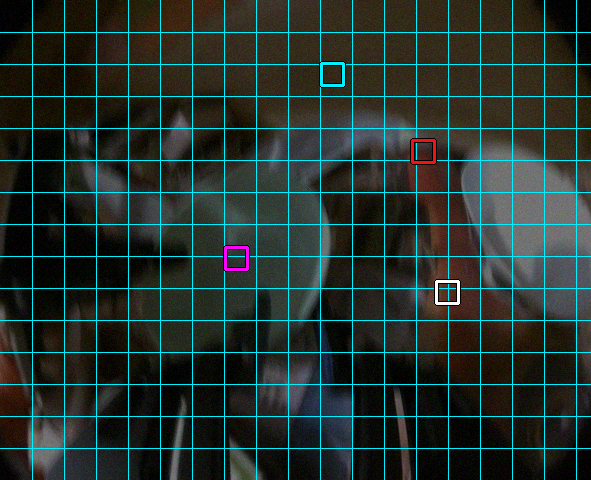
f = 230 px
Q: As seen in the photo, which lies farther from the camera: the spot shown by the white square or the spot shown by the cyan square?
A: The spot shown by the cyan square
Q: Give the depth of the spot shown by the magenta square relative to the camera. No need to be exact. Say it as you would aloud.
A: Eighteen centimetres
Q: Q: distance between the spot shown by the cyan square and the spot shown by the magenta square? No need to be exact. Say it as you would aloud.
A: Nineteen centimetres
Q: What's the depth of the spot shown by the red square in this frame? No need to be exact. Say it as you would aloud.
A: Nineteen centimetres
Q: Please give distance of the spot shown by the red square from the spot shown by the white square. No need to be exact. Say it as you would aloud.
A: Fifteen centimetres
